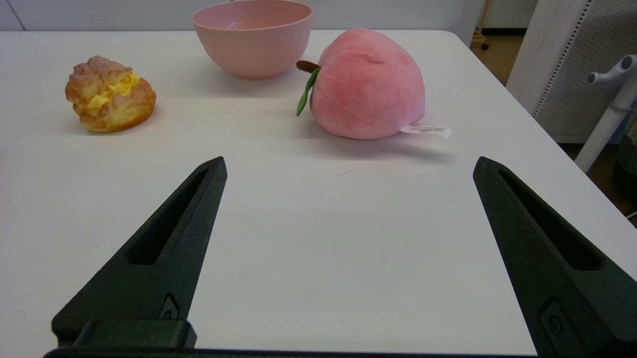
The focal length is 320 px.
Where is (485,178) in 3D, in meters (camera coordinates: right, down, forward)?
(0.061, -0.001, 0.117)

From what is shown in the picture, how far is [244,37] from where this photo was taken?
0.34 metres

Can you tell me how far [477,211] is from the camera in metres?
0.24

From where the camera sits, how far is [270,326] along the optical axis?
17.2 cm

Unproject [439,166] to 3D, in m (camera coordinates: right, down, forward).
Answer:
(0.104, -0.012, 0.279)

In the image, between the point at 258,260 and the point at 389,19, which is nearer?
the point at 258,260

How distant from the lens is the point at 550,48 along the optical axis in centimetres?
129.2

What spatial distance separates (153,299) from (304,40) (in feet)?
1.19

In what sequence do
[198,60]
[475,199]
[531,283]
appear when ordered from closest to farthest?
[531,283], [475,199], [198,60]

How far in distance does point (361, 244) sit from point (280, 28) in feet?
0.82

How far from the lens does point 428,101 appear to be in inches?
14.72

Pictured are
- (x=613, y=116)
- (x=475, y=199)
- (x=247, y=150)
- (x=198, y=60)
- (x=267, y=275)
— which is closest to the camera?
(x=267, y=275)

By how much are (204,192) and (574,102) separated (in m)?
1.73

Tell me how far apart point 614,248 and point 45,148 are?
473 mm

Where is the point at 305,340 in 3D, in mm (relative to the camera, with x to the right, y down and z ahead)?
(-7, 83, 166)

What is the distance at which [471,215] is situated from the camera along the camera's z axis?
0.23 metres

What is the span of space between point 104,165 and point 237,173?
0.12 m

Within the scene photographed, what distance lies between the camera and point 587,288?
0.07m

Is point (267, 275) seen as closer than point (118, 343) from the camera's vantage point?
No

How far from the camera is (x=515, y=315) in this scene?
17.5 cm

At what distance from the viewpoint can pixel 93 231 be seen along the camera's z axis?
0.23 m

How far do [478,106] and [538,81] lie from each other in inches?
51.63

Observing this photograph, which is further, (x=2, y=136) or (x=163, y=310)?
(x=2, y=136)
